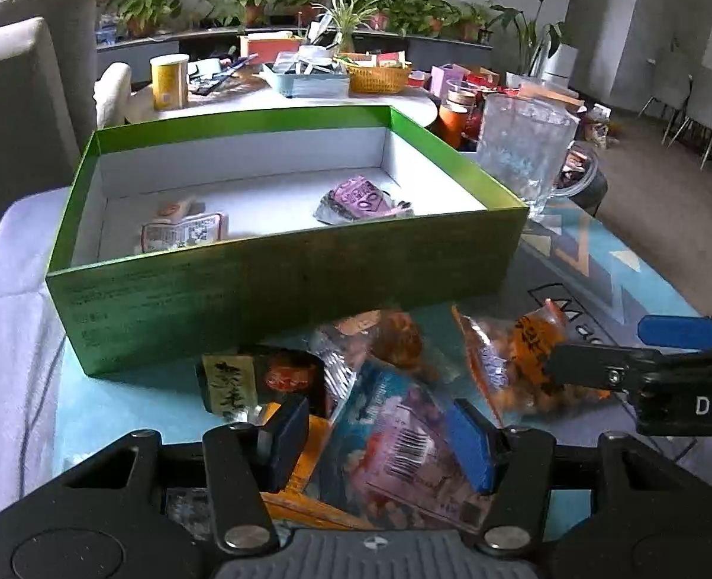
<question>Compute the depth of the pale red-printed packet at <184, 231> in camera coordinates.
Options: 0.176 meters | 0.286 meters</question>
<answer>0.286 meters</answer>
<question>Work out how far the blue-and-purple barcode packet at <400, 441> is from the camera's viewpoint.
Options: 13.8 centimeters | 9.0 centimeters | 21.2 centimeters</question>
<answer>13.8 centimeters</answer>
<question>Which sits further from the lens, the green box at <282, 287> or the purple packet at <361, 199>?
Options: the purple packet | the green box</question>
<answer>the purple packet</answer>
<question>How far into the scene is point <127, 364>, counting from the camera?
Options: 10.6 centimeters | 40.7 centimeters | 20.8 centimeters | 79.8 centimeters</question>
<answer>20.8 centimeters</answer>
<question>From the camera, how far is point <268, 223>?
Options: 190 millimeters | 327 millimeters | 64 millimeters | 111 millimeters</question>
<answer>327 millimeters</answer>
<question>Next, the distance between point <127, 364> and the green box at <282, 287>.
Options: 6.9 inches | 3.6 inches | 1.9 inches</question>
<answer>3.6 inches</answer>
